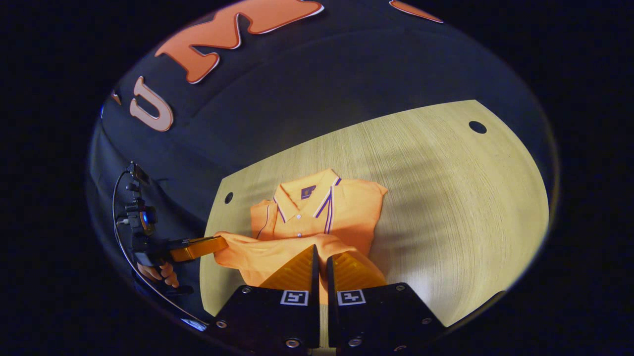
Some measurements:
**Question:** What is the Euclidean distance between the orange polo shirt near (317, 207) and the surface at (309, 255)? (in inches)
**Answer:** about 7.6 inches

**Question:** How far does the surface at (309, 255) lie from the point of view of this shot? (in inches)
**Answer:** about 4.8 inches

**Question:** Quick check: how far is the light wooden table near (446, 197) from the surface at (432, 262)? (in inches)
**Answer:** about 5.0 inches

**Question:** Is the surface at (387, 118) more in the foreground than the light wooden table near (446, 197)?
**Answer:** no

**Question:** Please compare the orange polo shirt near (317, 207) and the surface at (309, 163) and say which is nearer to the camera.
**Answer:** the orange polo shirt near (317, 207)

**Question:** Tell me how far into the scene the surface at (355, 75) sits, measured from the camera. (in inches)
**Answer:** about 10.8 inches

